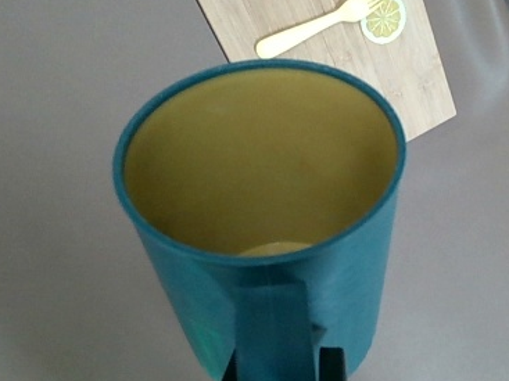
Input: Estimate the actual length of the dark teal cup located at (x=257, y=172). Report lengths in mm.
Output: 111 mm
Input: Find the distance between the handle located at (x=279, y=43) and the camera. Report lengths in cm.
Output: 60.4 cm
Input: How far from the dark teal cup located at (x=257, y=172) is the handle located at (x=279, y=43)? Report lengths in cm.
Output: 42.8 cm
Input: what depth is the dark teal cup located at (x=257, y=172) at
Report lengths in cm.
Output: 20.8 cm
